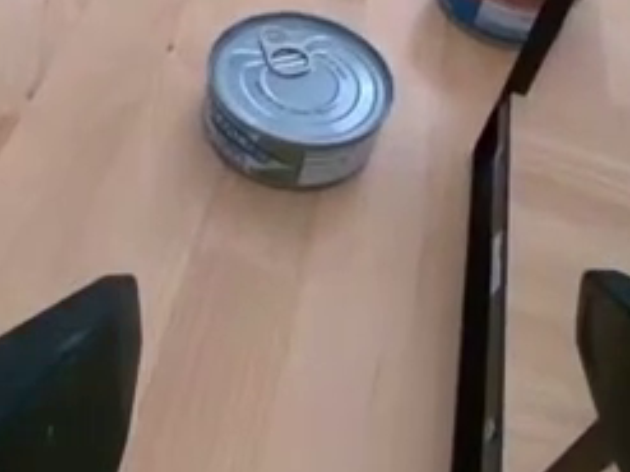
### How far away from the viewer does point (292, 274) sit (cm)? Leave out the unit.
34.4

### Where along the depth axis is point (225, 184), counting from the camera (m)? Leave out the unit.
0.365

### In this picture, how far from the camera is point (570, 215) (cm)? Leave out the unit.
33.4

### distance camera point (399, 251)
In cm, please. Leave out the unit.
36.3

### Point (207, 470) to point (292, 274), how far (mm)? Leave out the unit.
89

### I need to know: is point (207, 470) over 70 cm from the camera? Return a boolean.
False

